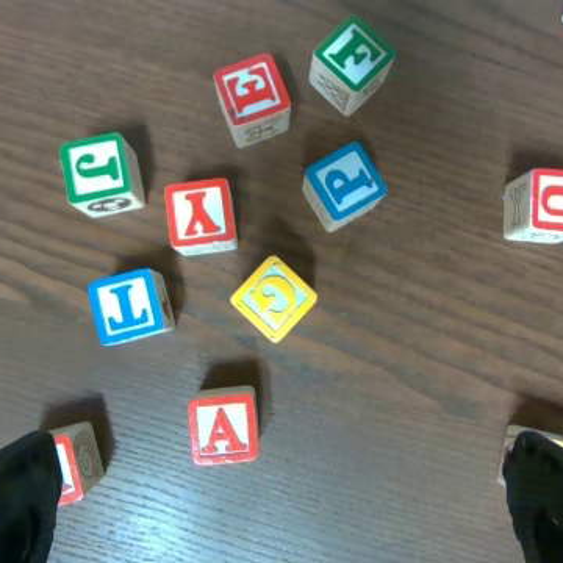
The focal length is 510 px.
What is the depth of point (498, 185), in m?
0.273
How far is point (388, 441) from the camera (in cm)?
26.1
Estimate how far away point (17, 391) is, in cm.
25.9
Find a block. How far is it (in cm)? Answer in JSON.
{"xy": [354, 55], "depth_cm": 24.5}
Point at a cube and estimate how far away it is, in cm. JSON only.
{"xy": [343, 180], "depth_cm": 24.0}
